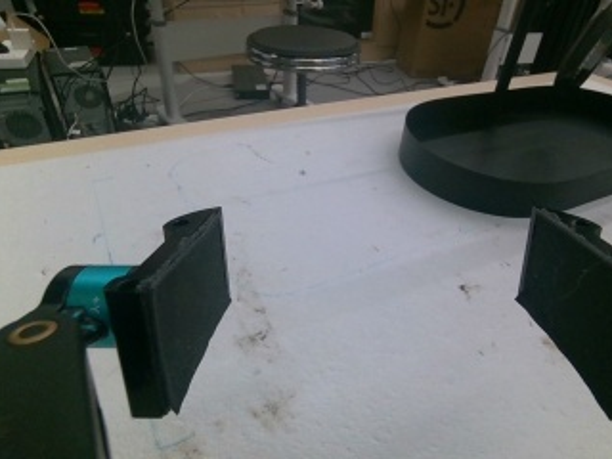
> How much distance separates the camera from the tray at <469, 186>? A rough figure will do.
30 centimeters
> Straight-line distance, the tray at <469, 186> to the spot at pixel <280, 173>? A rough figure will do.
15 centimeters
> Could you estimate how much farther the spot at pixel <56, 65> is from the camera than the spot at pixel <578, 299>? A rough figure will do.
146 centimeters
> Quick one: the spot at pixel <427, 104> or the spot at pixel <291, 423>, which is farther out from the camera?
the spot at pixel <427, 104>
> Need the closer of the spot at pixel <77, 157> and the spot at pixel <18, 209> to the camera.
the spot at pixel <18, 209>
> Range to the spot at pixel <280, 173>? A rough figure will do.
35 centimeters
